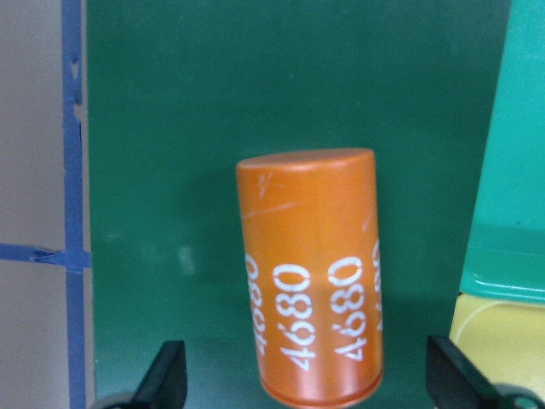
distance, fingertips to the orange cylinder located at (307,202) = 0.073 m
